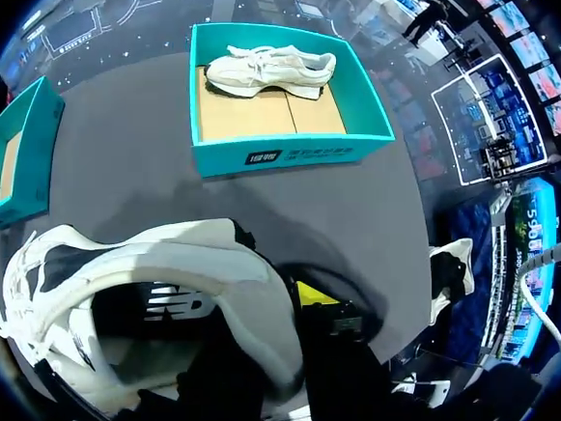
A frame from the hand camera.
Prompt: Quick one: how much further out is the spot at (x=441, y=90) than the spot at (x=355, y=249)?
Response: about 192.0 cm

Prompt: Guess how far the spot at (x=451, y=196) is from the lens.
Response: about 221.3 cm

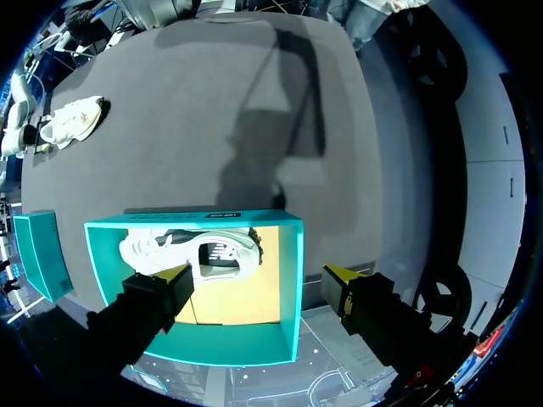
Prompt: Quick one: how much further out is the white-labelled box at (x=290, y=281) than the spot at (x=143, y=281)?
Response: about 21.5 cm

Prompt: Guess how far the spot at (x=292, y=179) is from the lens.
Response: about 36.6 cm

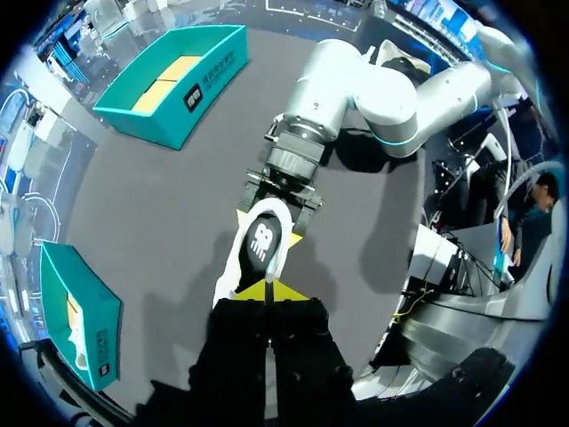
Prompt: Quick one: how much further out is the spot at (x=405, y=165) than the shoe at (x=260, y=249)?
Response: about 8.9 cm

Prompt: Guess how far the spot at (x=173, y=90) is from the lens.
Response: about 26.3 cm

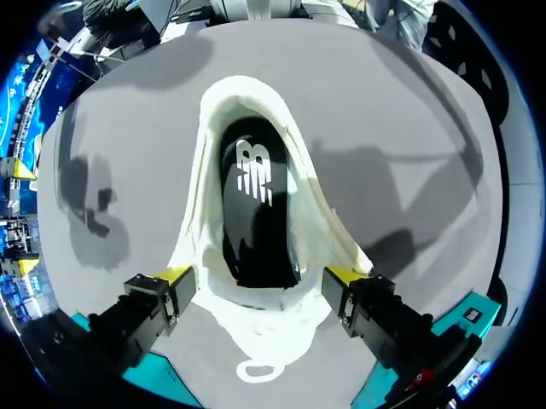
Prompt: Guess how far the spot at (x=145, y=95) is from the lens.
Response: about 20.0 cm

